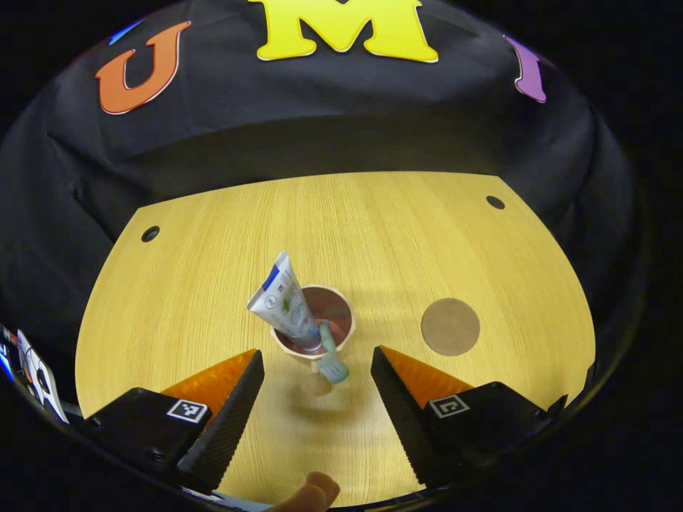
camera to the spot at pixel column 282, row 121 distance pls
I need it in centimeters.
About 36.5 cm.
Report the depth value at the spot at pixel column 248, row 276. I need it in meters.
I'd estimate 0.328 m.
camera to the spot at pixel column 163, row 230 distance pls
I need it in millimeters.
Roughly 402 mm from the viewpoint.
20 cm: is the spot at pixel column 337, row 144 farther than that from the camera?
Yes.
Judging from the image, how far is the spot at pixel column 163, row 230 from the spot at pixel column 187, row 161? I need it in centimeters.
Roughly 18.9 cm in a straight line.
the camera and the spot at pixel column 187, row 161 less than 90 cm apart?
Yes.
